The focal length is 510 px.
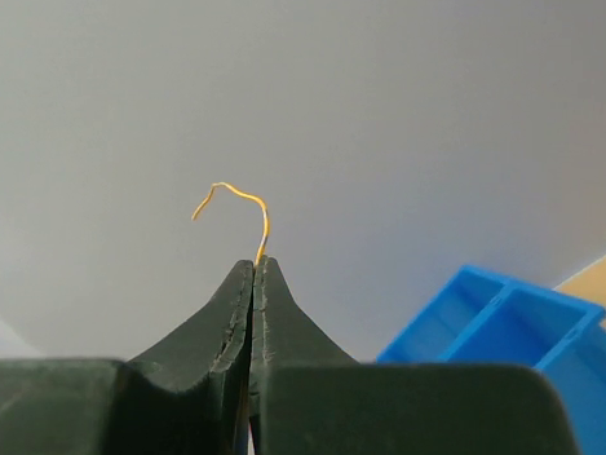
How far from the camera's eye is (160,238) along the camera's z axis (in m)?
0.870

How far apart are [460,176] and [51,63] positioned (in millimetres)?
643

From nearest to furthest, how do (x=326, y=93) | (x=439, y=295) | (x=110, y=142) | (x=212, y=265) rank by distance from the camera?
(x=326, y=93) < (x=439, y=295) < (x=110, y=142) < (x=212, y=265)

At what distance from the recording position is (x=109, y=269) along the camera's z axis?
928 mm

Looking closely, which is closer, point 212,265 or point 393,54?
point 393,54

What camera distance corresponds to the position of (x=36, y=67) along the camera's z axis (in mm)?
777

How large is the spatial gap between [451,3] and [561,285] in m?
0.420

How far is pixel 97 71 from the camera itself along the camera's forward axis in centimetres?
75.7

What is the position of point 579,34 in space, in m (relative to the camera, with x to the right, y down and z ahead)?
(0.326, -0.229, 0.607)

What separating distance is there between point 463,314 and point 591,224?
0.689ft

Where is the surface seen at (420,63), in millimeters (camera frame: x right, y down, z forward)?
(151, -211, 659)

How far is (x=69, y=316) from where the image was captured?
39.58 inches

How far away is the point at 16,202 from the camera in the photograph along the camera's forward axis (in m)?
0.907

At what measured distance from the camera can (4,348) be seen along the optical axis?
3.222ft

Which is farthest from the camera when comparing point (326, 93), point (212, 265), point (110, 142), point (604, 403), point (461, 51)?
point (212, 265)

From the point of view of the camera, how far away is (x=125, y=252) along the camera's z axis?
0.901 meters

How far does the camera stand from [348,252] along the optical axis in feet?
2.639

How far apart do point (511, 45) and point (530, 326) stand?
33.7 cm

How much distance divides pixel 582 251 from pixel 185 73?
613 millimetres

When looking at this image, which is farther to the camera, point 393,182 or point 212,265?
point 212,265

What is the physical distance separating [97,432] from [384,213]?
744mm

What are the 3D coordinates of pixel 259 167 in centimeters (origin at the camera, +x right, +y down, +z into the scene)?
(-6.7, -9.2, 77.2)

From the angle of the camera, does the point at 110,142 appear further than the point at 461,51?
Yes
